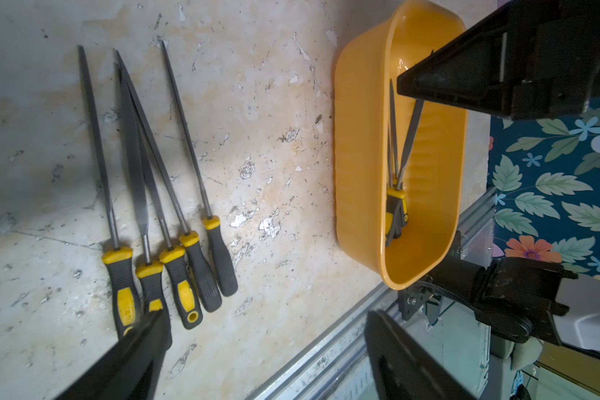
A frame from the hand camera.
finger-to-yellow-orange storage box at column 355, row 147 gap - 17.3 centimeters
